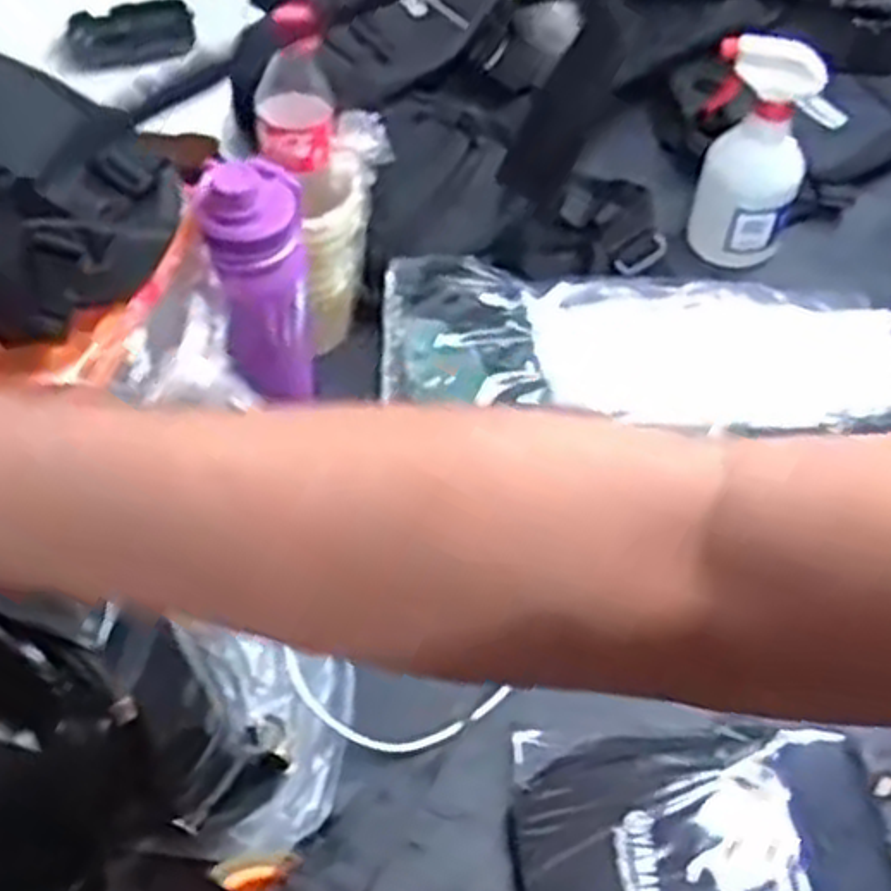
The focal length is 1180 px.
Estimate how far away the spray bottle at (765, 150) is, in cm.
97.3
